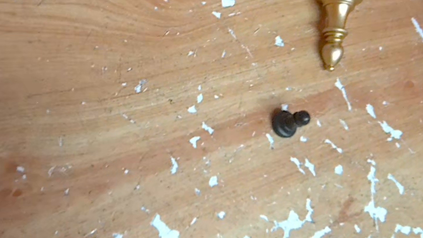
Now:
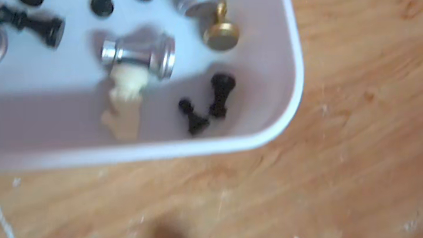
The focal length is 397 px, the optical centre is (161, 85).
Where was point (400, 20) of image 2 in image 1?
out of view
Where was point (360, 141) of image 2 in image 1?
out of view
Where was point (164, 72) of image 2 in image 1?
out of view
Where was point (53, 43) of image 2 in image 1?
out of view
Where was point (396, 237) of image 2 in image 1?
out of view
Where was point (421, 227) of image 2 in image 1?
out of view
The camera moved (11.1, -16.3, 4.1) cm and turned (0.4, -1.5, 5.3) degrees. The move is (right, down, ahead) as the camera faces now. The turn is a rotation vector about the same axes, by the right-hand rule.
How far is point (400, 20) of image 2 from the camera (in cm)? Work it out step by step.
In image 1: out of view, so can't triangulate
Depth ≈ 36.1 cm
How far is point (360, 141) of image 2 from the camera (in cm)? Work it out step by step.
In image 1: out of view, so can't triangulate
Depth ≈ 30.8 cm
